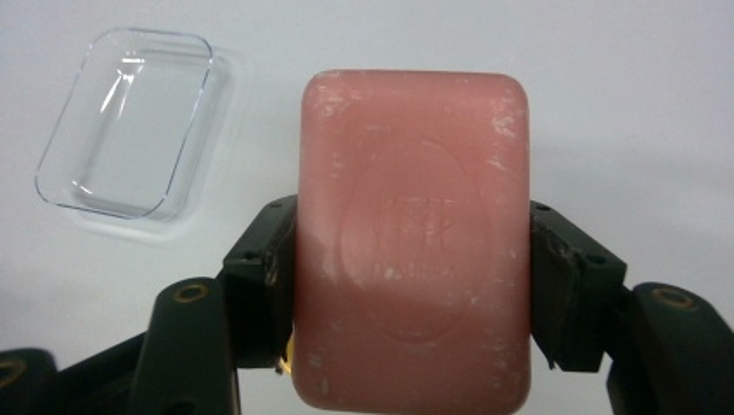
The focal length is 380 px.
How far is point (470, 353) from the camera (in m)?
0.078
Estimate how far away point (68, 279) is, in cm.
25.2
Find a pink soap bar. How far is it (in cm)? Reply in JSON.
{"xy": [411, 338], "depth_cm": 7.9}
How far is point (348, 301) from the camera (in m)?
0.081
